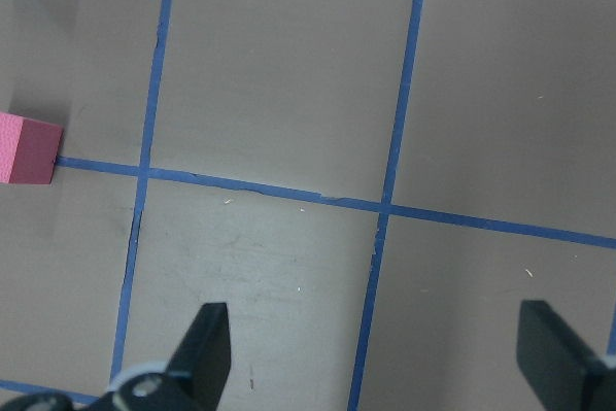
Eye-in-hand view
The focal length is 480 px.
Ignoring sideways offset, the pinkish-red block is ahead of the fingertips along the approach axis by 28 cm.
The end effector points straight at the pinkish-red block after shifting 29 cm left and 3 cm up.
